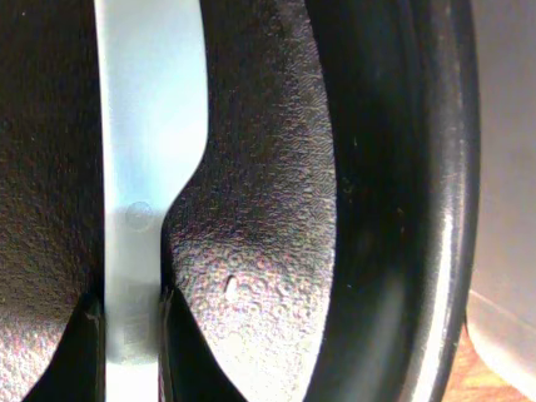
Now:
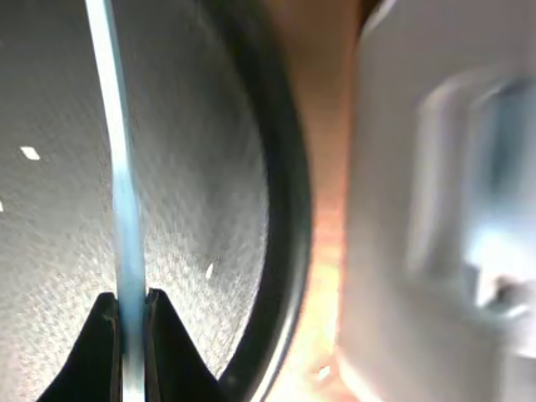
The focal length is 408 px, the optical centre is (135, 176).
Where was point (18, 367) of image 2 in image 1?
out of view
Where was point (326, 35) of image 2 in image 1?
out of view
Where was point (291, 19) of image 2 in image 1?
out of view
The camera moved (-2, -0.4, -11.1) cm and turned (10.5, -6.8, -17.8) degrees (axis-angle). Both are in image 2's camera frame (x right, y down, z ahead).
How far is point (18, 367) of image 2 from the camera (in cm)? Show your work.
Match in image 1: out of view, so can't triangulate
Depth: about 21.9 cm
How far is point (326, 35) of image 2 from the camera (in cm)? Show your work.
Match in image 1: out of view, so can't triangulate
Depth: about 18.6 cm
